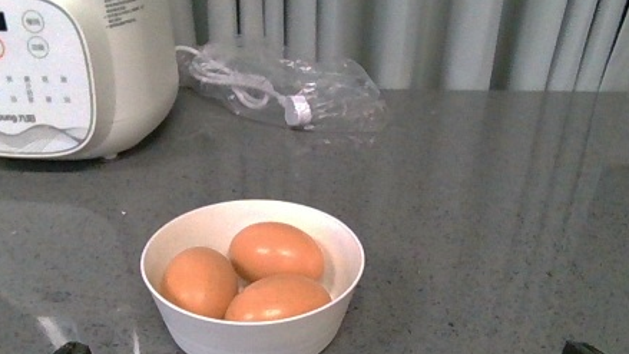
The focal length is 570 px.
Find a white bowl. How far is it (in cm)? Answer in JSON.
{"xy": [255, 347], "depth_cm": 27.2}
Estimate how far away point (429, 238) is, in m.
0.409
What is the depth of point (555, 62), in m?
0.709
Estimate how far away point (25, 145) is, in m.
0.482
